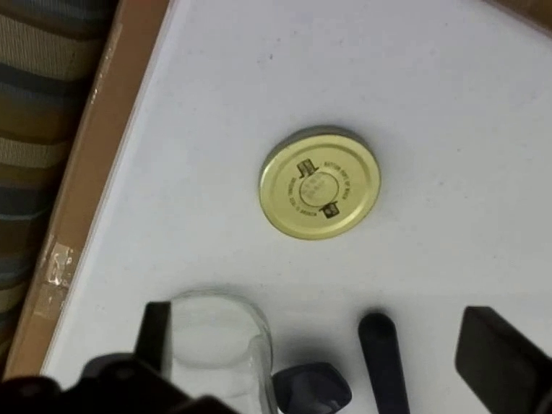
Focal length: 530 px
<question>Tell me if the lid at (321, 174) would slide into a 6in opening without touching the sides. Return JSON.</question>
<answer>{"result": true}</answer>
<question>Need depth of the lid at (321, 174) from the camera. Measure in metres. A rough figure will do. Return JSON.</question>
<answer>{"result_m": 0.29}</answer>
